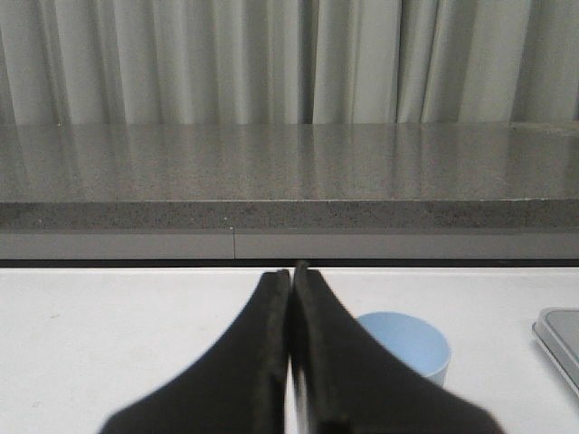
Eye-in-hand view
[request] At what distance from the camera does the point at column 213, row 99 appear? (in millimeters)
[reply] 1200 millimeters
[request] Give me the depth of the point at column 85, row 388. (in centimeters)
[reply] 39.3 centimeters
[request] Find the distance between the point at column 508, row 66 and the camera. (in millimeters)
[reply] 1135 millimeters
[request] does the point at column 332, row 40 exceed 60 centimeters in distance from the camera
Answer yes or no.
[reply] Yes
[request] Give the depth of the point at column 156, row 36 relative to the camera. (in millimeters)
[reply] 1148 millimeters
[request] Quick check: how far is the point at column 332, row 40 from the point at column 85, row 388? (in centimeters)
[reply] 96.8 centimeters
